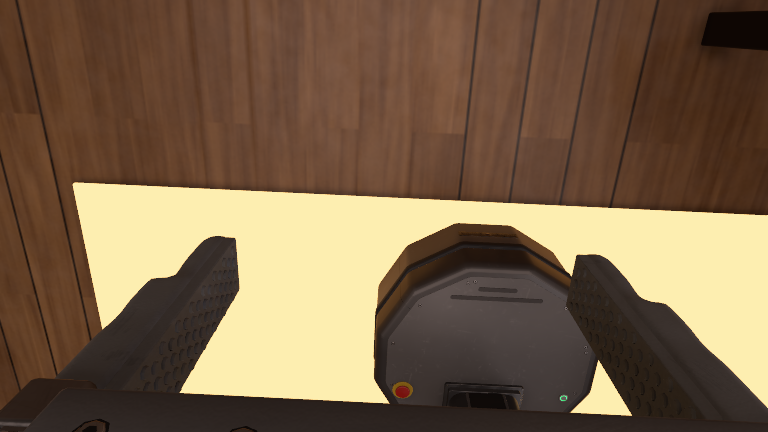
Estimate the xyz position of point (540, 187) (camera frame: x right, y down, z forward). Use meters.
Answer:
(0.397, -0.072, 1.230)

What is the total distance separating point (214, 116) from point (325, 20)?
1.165 feet

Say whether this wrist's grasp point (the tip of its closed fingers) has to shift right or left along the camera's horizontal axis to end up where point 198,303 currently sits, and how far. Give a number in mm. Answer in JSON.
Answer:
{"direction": "left", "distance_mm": 56}

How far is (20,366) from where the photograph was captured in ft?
4.859

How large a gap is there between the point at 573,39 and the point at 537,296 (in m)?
0.584

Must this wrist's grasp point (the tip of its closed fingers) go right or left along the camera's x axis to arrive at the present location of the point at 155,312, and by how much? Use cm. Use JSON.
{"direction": "left", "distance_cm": 6.1}

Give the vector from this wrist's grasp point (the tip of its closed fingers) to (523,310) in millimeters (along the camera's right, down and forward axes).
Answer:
(293, 184, 881)

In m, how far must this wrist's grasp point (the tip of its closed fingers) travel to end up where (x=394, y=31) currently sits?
1.036

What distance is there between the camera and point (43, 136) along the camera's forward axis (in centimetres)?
121.2

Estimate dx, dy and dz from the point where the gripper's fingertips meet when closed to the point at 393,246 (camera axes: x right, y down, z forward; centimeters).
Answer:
(1.8, 6.2, 111.9)

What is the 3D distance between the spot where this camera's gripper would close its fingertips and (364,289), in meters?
1.185

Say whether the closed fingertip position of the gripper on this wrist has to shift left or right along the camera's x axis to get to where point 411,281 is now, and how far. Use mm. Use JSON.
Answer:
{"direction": "right", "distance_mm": 53}

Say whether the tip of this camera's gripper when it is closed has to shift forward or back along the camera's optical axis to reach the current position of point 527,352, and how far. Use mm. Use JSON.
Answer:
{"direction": "forward", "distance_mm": 920}

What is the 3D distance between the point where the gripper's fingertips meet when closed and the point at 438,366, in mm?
1000

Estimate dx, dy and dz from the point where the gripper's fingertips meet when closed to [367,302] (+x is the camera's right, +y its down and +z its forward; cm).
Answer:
(-5.2, 22.1, 118.4)

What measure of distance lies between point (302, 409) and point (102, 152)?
135.9 centimetres

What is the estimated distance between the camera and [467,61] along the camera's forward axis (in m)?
1.122

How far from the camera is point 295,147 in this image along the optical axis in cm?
120.7

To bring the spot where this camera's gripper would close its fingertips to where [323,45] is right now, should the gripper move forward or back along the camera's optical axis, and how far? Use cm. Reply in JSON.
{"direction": "forward", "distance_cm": 95.4}

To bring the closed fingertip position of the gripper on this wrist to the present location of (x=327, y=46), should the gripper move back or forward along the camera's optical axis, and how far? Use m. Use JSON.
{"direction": "forward", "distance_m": 0.954}
